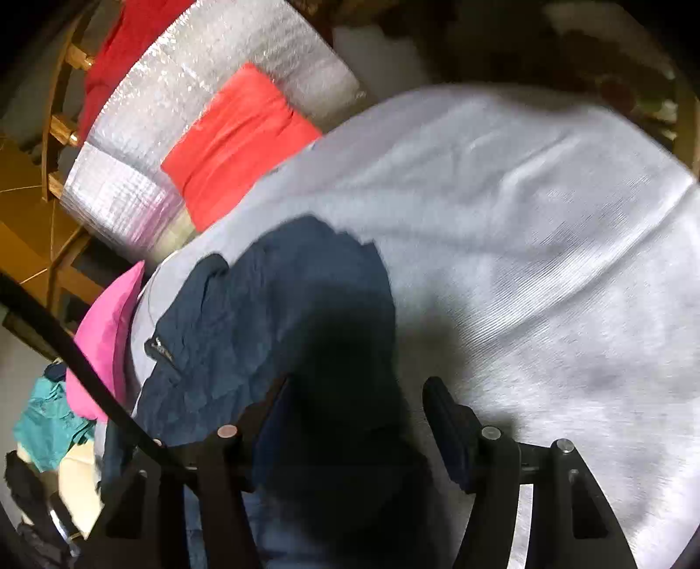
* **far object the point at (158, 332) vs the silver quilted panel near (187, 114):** The silver quilted panel near (187, 114).
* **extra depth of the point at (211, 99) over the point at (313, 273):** 13 inches.
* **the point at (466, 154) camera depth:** 7 inches.
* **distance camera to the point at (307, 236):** 7 inches.
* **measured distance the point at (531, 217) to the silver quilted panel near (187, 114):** 34 inches.
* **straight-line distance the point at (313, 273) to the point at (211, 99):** 29 inches.
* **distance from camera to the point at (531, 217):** 5 inches.
